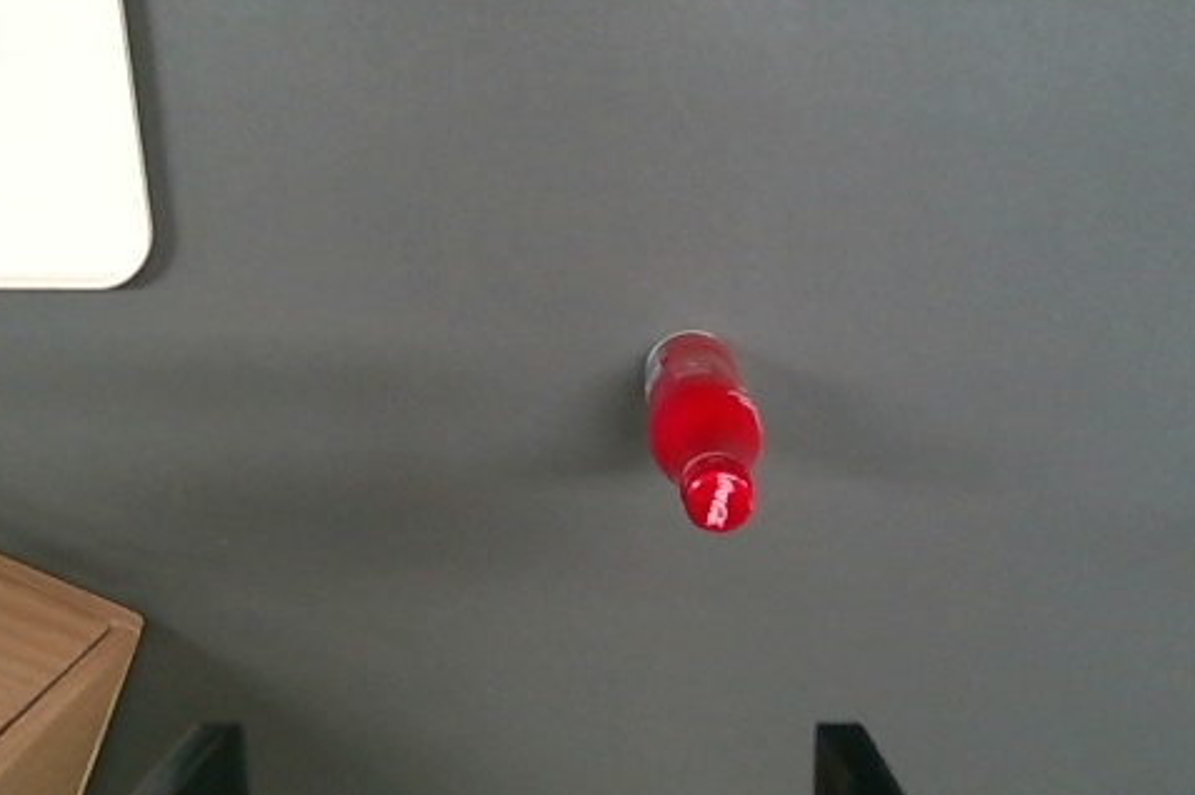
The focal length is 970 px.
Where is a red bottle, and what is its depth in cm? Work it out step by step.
Location: (703, 416)
Edges: (652, 453), (753, 410)
Size in the image = √((753 - 652)² + (453 - 410)²) = 110 px
Real size ≈ 5.1 cm
Distance = focal length × real size / size in the image = 970 × 5.1 / 110 = 45.0 cm
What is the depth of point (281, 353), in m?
0.565
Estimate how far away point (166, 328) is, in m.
0.563
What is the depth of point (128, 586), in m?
0.616
